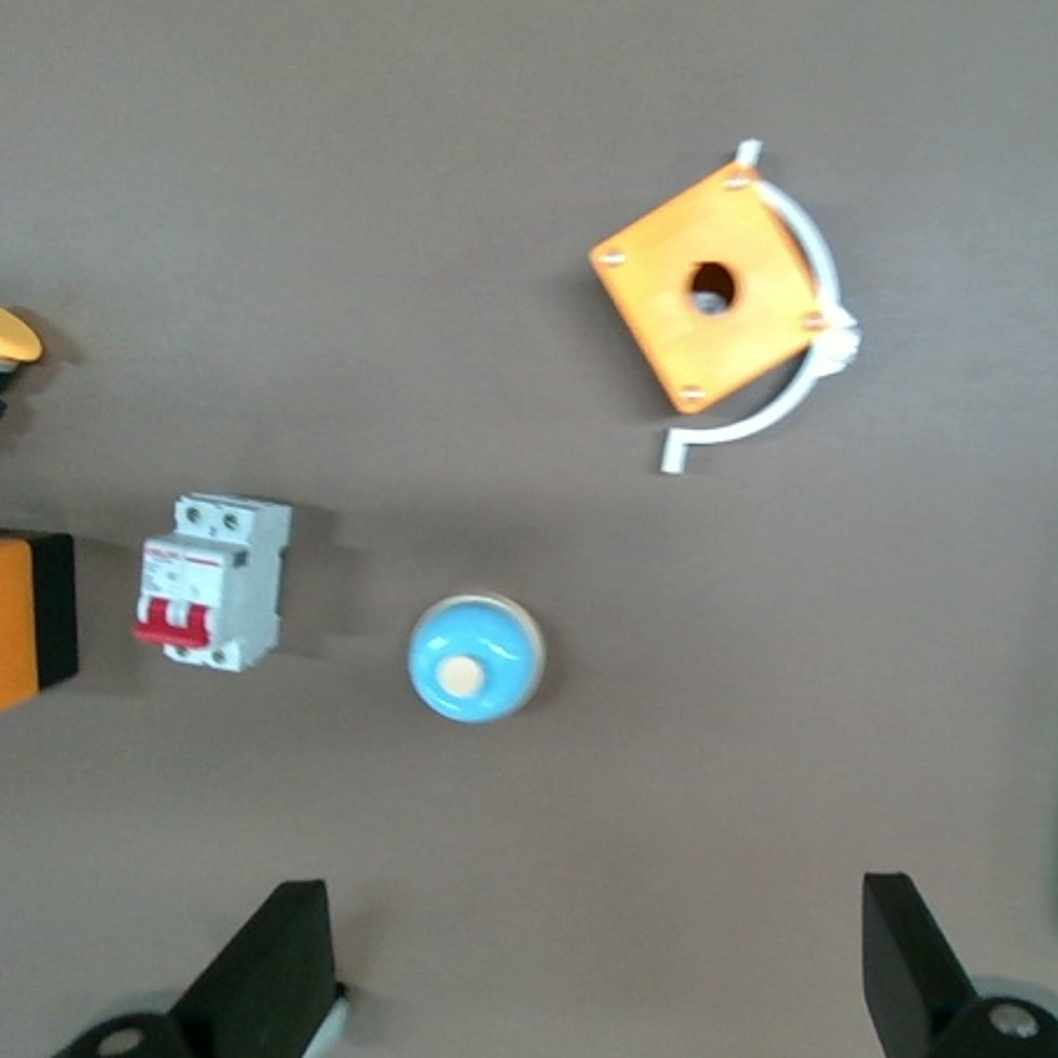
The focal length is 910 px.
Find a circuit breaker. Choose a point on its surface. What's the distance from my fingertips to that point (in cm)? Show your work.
Where the fingertips would meet: at (597, 893), depth ≈ 16.4 cm
Circuit breaker: at (213, 573), depth ≈ 39.1 cm
Forward = object depth - fingertip depth = 39.1 - 16.4 = 22.7 cm
Right of the fingertips ≈ -18.2 cm
Down from the fingertips ≈ -5.6 cm
Straight-line distance = √(forward² + right² + down²) = √(22.7² + (-18.2)² + (-5.6)²) = 29.6 cm
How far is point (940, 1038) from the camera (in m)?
0.105
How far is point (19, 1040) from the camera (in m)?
0.504
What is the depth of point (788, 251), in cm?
36.4
